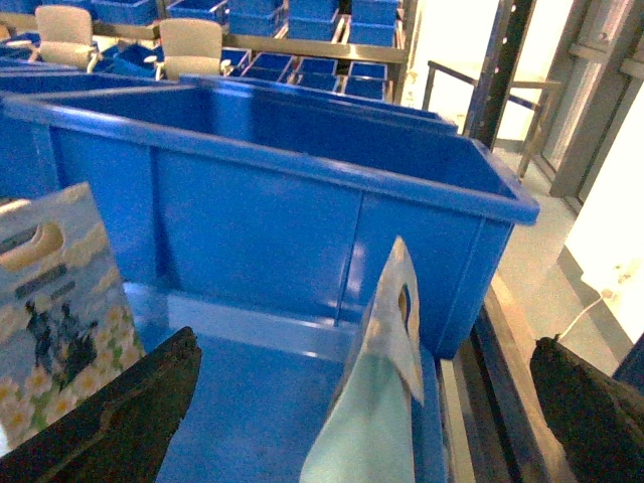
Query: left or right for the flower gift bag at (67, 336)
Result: left
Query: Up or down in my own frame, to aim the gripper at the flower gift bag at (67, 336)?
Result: Down.
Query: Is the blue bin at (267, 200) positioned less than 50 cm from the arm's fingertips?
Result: Yes.
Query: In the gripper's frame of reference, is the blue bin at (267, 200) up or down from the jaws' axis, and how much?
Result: Down: 6.1 cm.
